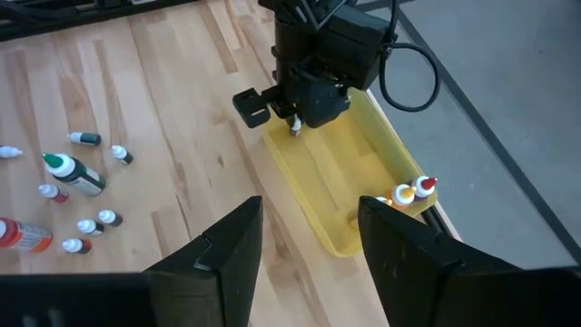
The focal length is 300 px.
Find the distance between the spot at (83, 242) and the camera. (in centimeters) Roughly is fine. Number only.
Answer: 41
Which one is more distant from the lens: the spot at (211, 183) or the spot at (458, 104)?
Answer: spot at (458, 104)
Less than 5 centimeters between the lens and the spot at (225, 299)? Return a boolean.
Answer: False
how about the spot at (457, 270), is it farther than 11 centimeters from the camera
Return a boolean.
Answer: False
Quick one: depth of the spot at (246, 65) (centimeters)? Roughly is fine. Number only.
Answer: 58
